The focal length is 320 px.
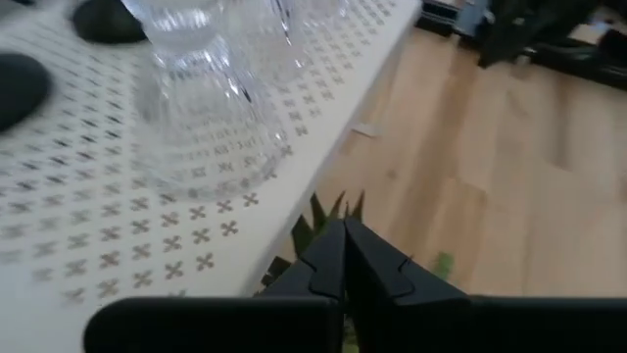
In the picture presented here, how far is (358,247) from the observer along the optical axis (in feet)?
0.266

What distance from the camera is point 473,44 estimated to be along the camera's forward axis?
0.550 meters

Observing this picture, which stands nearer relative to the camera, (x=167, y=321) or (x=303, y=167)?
(x=167, y=321)

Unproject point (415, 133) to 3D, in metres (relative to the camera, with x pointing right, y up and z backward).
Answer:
(0.132, 0.061, -0.419)

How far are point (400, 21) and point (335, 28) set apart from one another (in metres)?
0.057

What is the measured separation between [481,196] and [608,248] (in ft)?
0.437

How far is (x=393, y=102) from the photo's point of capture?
0.455m

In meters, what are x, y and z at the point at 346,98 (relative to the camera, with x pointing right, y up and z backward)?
(0.019, 0.051, -0.199)

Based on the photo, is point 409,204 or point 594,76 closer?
point 409,204

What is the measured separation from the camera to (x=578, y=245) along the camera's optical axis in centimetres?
33.1

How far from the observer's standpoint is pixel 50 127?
0.577 ft

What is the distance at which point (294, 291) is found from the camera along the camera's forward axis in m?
0.060

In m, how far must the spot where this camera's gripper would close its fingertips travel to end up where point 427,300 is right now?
0.054

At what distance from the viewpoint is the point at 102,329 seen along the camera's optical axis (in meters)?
0.035

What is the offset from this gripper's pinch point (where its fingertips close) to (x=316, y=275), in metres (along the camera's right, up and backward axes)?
(-0.010, -0.001, 0.043)

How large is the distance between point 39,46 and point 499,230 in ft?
1.406

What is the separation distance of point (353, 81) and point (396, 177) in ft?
0.621

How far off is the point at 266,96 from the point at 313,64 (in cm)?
4.7

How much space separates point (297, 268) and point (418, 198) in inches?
12.29

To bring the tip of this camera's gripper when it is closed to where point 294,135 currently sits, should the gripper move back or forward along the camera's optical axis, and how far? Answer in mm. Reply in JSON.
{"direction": "forward", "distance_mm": 70}

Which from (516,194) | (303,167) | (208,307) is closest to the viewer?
(208,307)

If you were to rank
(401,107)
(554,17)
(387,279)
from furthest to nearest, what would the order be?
(401,107), (554,17), (387,279)

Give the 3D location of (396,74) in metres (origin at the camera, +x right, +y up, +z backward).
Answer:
(0.126, 0.167, -0.496)

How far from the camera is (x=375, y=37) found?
0.790 feet

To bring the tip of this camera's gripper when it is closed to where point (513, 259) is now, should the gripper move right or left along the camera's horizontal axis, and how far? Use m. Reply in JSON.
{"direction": "right", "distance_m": 0.191}

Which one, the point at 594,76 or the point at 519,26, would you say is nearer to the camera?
the point at 519,26

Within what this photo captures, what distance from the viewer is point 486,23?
51.2cm
